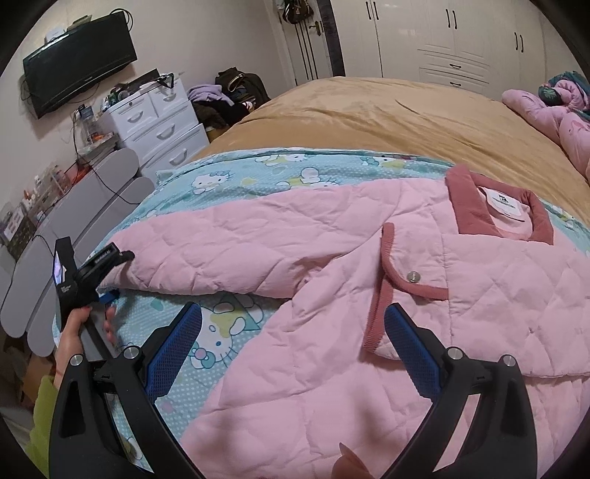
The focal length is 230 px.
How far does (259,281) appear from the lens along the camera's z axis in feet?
0.766

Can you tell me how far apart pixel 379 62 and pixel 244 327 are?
8.202 ft

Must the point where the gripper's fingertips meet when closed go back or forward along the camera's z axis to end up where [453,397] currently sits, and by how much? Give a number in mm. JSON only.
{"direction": "back", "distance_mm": 87}

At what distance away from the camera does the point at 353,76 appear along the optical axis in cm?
183.0

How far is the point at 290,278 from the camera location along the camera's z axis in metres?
0.232

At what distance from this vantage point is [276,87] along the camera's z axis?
2458mm

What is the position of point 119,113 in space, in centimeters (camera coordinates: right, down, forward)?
(-91.2, -67.7, 77.4)

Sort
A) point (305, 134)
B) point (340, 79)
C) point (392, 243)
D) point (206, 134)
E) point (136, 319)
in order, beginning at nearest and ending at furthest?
point (392, 243), point (136, 319), point (305, 134), point (340, 79), point (206, 134)

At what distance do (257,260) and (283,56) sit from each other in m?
3.275

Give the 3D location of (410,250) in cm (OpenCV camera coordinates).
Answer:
(11.9, 0.8, 20.9)

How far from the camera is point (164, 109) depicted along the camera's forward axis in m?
1.019

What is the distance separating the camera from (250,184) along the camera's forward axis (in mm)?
429

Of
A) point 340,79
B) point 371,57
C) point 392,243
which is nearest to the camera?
point 392,243

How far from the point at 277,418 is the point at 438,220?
0.956 ft

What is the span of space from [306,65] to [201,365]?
315.8 centimetres

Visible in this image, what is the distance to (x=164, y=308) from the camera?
274 millimetres

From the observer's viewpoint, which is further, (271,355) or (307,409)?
(271,355)

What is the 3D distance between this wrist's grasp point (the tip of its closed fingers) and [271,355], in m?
0.089

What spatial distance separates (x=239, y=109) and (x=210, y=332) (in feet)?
5.229

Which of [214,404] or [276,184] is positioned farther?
[276,184]

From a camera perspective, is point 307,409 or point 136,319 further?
point 136,319

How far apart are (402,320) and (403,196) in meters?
0.244

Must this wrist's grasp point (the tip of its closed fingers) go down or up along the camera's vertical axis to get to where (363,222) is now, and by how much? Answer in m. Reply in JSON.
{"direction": "up", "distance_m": 0.061}

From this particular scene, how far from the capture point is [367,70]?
1724 millimetres

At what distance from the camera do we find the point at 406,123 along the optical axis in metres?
0.521

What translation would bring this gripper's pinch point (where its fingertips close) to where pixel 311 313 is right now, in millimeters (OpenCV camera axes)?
(16, 32, 80)

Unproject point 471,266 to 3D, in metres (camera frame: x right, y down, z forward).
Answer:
(0.182, 0.025, 0.177)
